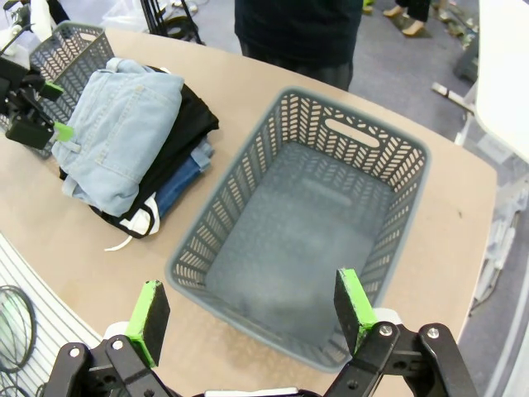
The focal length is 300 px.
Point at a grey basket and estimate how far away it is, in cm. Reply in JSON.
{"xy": [311, 202], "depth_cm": 46.0}
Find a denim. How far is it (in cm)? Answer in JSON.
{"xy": [121, 120], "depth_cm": 39.1}
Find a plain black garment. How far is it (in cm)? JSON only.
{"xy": [311, 32], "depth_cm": 59.1}
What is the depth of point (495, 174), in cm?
46.5
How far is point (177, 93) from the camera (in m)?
0.412
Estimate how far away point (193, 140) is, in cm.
44.9
